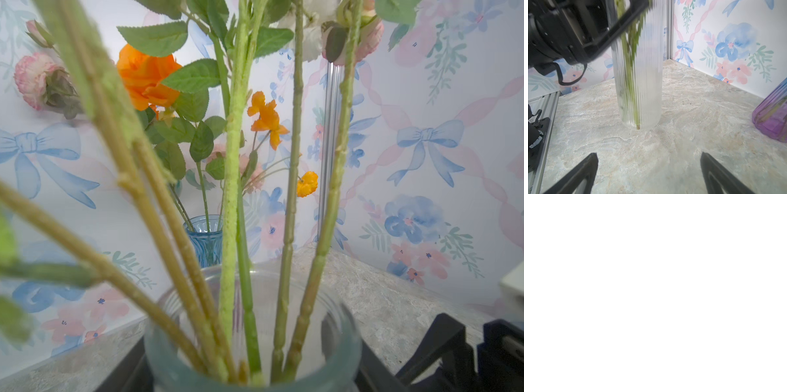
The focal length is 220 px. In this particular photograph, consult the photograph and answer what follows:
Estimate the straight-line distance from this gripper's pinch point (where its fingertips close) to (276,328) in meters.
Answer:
0.023

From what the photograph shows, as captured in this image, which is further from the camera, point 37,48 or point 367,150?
point 367,150

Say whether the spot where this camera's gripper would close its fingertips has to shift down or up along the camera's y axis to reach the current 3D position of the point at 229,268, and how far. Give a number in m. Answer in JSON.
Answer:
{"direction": "up", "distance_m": 0.021}

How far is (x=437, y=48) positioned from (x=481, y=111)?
0.586 ft

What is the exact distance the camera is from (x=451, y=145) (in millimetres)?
581

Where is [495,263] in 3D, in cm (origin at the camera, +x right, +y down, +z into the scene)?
(55.0, 15.2, 55.4)

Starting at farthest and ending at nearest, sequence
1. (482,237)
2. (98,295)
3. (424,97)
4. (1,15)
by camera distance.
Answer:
1. (424,97)
2. (482,237)
3. (98,295)
4. (1,15)

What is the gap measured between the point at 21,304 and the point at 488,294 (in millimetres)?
1011

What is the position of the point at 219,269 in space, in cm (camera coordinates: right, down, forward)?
(-2.2, 3.5, 11.0)

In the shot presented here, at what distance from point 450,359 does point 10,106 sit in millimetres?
629

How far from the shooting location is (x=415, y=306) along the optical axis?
1.768ft

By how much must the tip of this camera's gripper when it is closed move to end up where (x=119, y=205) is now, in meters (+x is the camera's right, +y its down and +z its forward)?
(-0.295, -0.034, 0.353)

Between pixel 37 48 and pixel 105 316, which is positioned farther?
pixel 105 316

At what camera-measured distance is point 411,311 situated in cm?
52.3

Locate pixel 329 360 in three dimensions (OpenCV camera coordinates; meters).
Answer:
(0.021, 0.049, 0.070)

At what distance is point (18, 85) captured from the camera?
0.296 m

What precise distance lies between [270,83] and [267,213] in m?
0.369

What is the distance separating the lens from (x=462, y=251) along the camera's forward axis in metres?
0.597

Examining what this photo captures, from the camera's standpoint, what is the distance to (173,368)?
6.1 centimetres

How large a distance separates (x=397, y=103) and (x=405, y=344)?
0.571 m

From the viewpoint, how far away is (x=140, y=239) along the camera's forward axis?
1.576ft

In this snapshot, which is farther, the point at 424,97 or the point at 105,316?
the point at 424,97

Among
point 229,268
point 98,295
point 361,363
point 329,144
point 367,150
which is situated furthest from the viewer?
point 329,144

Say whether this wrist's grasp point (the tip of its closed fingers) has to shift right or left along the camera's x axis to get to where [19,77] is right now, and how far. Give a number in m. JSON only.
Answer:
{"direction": "left", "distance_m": 0.337}

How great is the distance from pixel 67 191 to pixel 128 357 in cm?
45.9

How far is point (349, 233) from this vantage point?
83.6cm

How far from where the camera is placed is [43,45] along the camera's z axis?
0.316m
